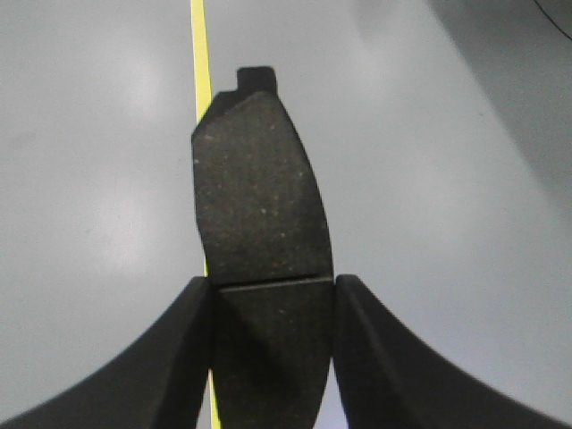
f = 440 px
What's the distance to the point at x=138, y=114 from the camera position?
Answer: Approximately 4.9 ft
Work out how far the point at x=51, y=46 is from the camera's viewpoint.
Answer: Approximately 5.7 ft
how far the point at x=424, y=29 from the point at x=438, y=95
Answer: Approximately 1.3 ft
Checking: how far is the point at x=108, y=29 from my camera right now?
Answer: Approximately 5.9 ft
Could you estimate how far the point at x=540, y=282 is from the camera?
Answer: Approximately 3.7 ft
Does the gap between the lens and the point at x=438, y=95 exceed 10 ft? Return a boolean.
Answer: False
